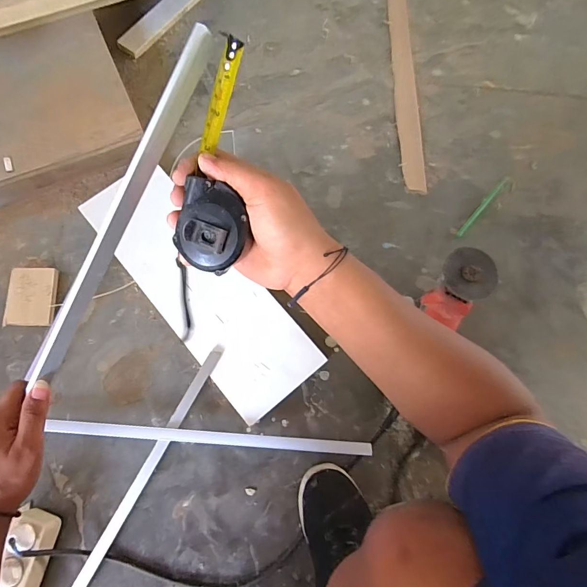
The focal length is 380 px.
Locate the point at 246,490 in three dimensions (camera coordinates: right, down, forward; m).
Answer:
(-0.079, 0.313, 0.585)

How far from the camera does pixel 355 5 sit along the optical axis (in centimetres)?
95.0

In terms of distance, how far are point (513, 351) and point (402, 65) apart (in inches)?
25.12

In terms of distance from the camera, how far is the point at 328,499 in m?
0.56

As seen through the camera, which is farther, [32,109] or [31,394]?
[32,109]

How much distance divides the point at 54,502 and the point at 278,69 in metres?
0.94

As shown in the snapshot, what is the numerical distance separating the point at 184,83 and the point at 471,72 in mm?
854

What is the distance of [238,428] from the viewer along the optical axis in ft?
1.99

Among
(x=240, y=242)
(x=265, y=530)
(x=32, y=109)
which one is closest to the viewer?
(x=240, y=242)

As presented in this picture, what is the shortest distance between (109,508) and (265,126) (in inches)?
29.82

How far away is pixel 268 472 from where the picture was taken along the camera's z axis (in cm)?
59.9

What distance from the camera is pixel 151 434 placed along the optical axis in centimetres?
56.9

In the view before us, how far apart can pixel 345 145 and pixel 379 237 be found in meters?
0.21

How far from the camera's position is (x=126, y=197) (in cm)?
28.8

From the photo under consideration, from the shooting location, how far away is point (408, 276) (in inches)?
29.72

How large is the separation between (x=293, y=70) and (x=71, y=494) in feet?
3.03

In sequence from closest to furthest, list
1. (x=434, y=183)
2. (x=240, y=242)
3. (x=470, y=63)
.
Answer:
(x=240, y=242), (x=434, y=183), (x=470, y=63)

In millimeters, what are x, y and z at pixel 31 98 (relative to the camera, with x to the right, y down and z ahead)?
(-484, -358, 655)

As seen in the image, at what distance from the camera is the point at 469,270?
67.5 centimetres

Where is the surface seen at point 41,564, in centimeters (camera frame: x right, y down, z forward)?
(-36.0, 38.8, 47.3)

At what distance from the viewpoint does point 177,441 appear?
0.58 m

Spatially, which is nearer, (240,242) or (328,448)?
(240,242)

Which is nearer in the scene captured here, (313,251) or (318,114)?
(313,251)
